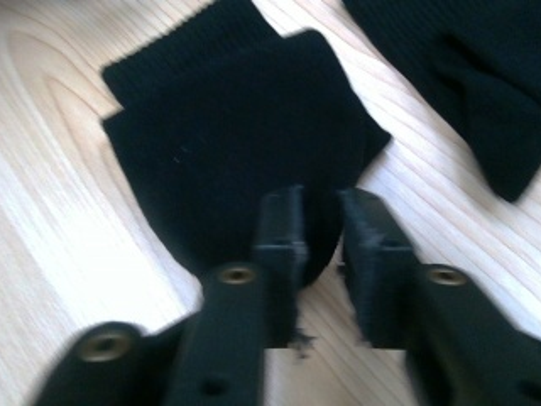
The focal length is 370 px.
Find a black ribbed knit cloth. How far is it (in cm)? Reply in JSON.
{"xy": [242, 122], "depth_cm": 10.6}
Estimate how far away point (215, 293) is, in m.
0.064
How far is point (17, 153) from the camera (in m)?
0.156
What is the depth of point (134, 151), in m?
0.106
